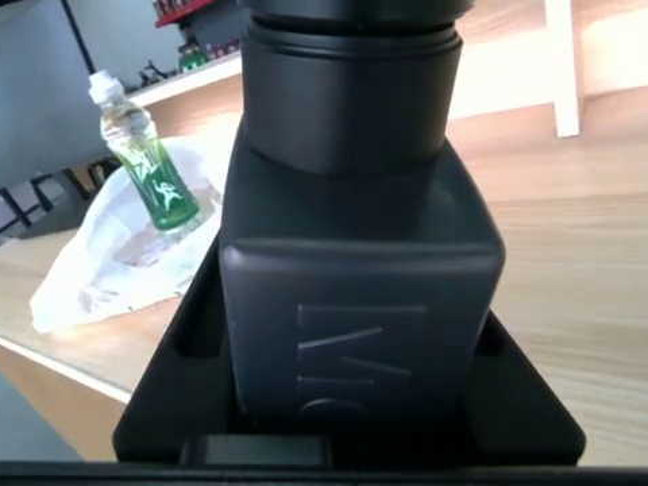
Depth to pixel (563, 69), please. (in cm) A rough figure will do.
43cm.
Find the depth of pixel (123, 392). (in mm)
368mm.
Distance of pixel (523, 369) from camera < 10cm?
Yes.
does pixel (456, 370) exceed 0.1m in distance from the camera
No.
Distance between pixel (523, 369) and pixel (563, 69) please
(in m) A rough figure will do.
0.44m.
